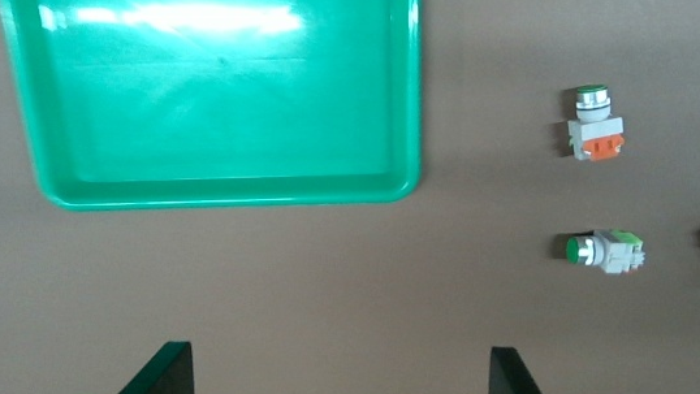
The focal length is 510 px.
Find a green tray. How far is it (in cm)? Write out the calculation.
Pixel: (215, 46)
Edges: (11, 54), (418, 45)
Apparent span = √((418 - 11)² + (54 - 45)²) = 407 px
Physical span ≈ 33.6 cm
Depth = focal length · physical span / apparent span = 510 · 33.6 / 407 = 42.1 cm
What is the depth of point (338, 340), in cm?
51.8
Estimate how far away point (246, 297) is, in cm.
50.1
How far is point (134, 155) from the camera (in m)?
0.46
